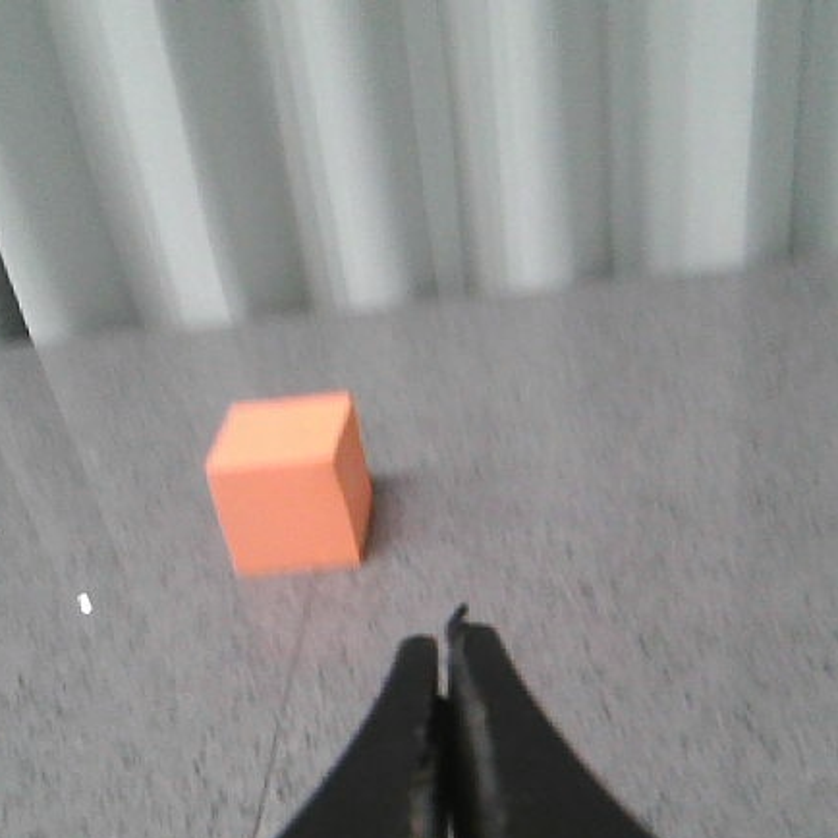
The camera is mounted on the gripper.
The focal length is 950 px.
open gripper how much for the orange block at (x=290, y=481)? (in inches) 3.2 inches
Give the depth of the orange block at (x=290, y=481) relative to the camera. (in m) 0.424 meters
